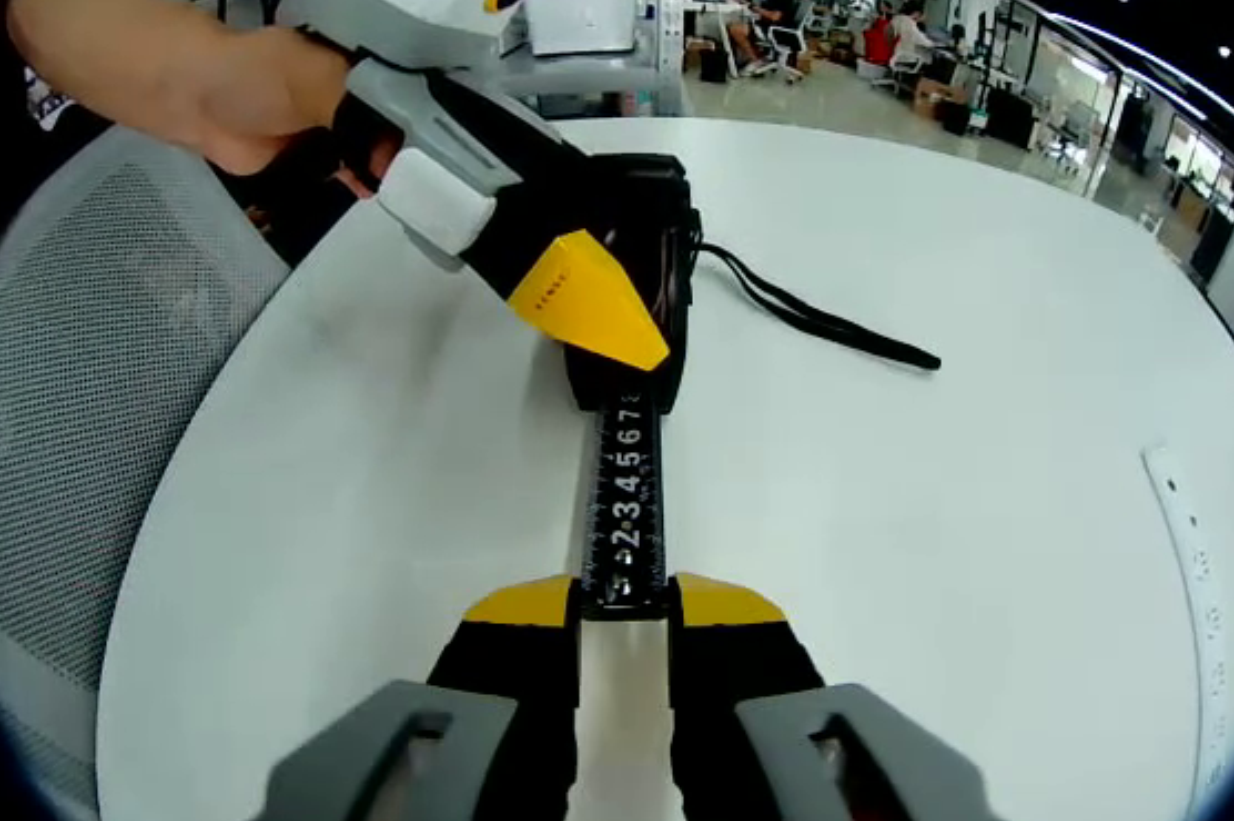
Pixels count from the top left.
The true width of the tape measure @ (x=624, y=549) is 2.1 cm.
